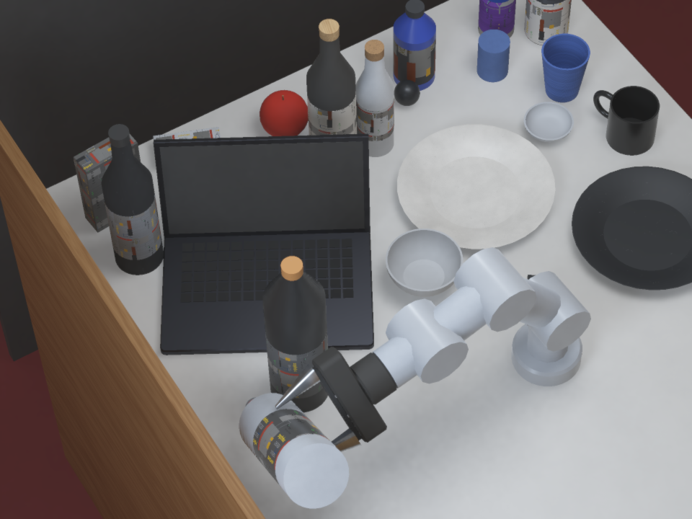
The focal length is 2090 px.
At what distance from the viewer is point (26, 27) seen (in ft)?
11.215

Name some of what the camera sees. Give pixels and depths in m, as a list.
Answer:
- ball (406, 92): 3.377 m

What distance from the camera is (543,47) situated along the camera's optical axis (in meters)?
3.353

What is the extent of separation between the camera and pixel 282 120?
3.318 metres

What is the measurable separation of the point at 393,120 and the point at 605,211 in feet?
1.195

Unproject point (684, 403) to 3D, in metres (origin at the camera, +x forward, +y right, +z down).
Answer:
(3.066, 0.497, 0.211)

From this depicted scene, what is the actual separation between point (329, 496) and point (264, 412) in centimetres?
18.6

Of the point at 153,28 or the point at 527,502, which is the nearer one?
the point at 527,502

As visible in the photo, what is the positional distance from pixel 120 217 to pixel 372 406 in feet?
1.733

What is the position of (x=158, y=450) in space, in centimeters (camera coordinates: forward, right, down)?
(305.6, -27.4, 28.0)

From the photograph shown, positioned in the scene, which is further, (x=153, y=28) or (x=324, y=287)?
(x=153, y=28)

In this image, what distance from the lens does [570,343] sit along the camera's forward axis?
3.025 m

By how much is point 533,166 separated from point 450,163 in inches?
5.25

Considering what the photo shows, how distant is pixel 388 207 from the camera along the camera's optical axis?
328.8 cm

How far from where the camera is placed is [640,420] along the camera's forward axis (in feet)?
10.006

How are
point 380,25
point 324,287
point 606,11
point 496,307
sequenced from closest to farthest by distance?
point 496,307
point 324,287
point 380,25
point 606,11

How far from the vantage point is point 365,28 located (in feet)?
12.852

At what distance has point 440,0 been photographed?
398.3cm
